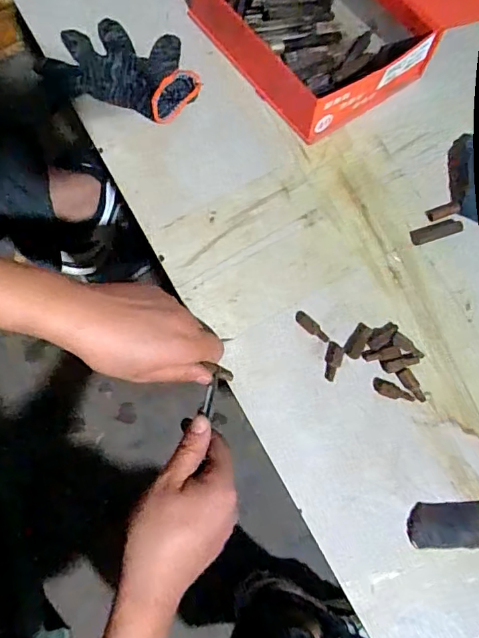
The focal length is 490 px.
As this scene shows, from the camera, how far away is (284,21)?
0.495m

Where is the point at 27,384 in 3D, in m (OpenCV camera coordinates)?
(-0.369, 0.114, 0.850)

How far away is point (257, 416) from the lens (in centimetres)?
40.9

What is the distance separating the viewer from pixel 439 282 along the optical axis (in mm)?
434

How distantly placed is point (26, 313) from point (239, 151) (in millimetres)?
262

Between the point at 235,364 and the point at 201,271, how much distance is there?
91 mm

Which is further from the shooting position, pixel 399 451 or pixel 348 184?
pixel 348 184

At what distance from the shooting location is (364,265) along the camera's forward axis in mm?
439

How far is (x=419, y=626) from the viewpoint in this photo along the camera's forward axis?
0.356 metres

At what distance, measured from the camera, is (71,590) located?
2.508 feet

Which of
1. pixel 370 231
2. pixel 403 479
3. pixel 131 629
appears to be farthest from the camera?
pixel 370 231

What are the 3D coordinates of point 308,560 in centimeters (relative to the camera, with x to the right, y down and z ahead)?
(10.7, 37.5, 76.1)

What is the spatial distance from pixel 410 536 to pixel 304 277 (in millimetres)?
224

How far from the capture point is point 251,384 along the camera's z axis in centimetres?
41.3

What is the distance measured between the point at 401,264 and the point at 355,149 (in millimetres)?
125

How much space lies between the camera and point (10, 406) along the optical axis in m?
0.827

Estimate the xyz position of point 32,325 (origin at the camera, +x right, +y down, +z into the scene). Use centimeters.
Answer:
(-13.6, 0.4, 32.2)

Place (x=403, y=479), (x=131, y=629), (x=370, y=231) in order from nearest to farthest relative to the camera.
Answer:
(x=131, y=629) → (x=403, y=479) → (x=370, y=231)

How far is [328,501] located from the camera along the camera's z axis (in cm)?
38.2

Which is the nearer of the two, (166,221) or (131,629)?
(131,629)

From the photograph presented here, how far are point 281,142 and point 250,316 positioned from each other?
179 millimetres

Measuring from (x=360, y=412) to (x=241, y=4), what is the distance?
419 mm

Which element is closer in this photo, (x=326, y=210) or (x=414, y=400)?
(x=414, y=400)
